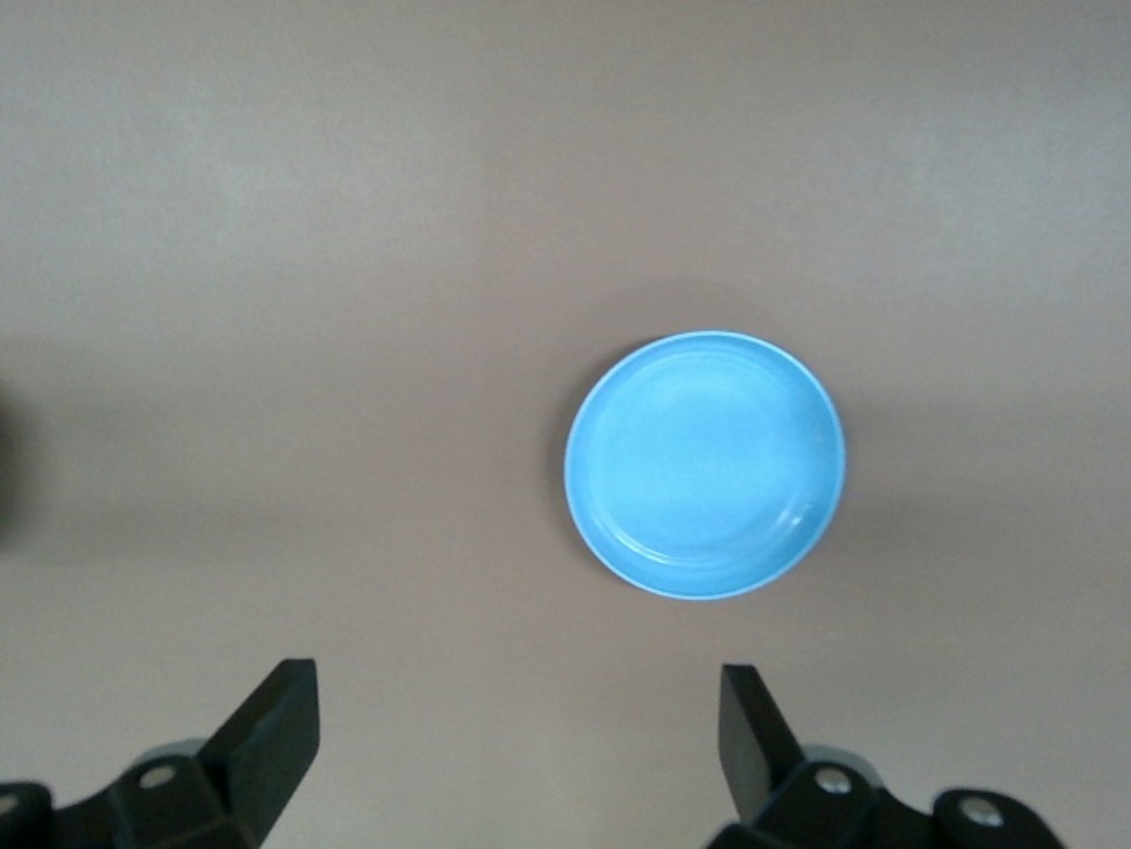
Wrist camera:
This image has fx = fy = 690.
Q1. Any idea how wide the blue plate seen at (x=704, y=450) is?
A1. ~19.6 centimetres

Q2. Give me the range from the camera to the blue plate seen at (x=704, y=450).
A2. ~49.4 centimetres

